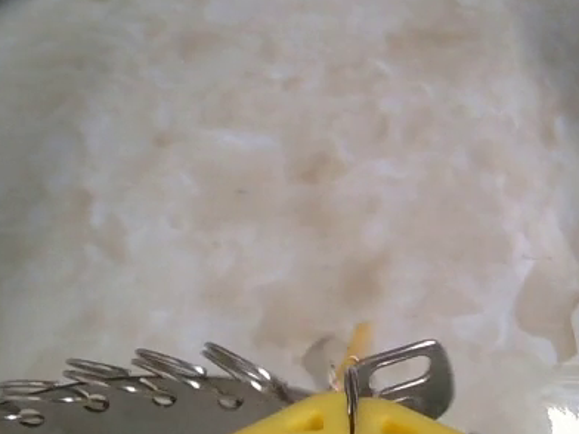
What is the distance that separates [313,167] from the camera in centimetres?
29.4

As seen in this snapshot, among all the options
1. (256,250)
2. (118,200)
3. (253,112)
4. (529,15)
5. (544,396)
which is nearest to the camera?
(544,396)

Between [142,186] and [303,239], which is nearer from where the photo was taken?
[303,239]

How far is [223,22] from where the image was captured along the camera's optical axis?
37.5cm

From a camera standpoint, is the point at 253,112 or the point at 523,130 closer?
the point at 523,130

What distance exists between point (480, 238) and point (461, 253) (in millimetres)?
13

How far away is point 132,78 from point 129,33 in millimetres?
45

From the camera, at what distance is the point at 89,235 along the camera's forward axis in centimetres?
28.1

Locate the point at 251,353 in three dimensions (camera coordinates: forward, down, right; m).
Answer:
(0.237, 0.055, -0.015)

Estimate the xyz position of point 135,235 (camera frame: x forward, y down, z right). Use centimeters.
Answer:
(27.9, 0.9, -7.1)

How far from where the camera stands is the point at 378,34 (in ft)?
1.169

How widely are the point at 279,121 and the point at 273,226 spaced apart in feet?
0.231

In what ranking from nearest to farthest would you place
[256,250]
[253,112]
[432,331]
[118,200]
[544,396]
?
1. [544,396]
2. [432,331]
3. [256,250]
4. [118,200]
5. [253,112]

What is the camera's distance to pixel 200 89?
0.337m

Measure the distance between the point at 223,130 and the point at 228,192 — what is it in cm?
4.3

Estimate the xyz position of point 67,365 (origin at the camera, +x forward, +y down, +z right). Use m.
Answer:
(0.242, 0.060, -0.089)

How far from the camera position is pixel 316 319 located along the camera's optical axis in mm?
243

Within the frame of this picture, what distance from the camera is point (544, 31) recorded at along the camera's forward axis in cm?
34.6

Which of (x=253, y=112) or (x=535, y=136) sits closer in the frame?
(x=535, y=136)

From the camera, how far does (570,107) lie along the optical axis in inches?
11.99

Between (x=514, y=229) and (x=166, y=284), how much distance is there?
0.160 metres

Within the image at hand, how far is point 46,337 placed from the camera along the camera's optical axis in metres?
0.251

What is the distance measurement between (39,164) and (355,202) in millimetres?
164
